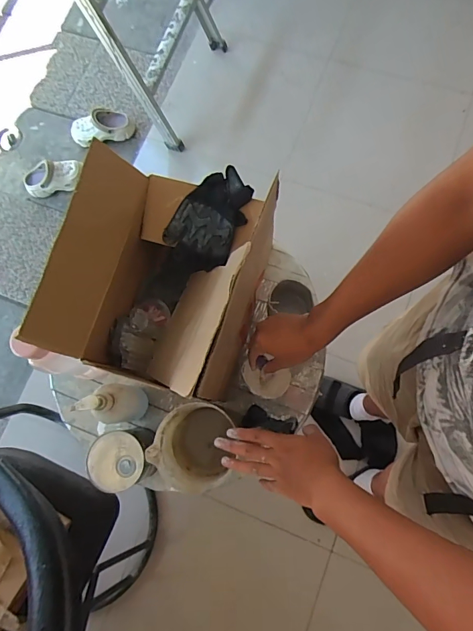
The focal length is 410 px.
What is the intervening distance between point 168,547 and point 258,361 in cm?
109.5

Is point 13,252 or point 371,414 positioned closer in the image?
point 371,414

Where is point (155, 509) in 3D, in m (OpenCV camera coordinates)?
(-0.282, 0.678, 1.418)

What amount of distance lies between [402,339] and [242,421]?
14.67 inches

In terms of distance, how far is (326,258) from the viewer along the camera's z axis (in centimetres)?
157.0

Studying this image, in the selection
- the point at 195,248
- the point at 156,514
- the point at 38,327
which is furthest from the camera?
the point at 156,514

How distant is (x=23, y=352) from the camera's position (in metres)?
0.621

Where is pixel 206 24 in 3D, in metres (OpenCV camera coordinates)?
(-0.133, -1.273, 1.773)

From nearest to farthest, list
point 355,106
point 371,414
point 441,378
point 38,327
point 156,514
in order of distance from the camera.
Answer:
point 441,378 → point 38,327 → point 371,414 → point 156,514 → point 355,106

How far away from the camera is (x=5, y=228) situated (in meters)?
1.711

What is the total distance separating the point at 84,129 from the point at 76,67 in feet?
1.362

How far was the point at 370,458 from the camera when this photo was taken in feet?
4.452

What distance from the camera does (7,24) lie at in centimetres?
202.3

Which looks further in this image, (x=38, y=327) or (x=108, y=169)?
(x=108, y=169)

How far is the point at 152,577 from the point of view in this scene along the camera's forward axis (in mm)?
1376

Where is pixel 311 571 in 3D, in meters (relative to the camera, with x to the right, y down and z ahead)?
(0.258, 0.874, 1.387)

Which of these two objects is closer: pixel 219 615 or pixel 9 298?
pixel 219 615

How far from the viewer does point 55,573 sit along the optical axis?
700 mm

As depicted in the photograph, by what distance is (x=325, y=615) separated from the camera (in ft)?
4.417

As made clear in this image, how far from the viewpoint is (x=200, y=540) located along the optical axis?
4.741ft

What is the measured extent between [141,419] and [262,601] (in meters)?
0.979

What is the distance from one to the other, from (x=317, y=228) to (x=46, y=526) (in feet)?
4.144

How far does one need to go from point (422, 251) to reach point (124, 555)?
120.2 centimetres
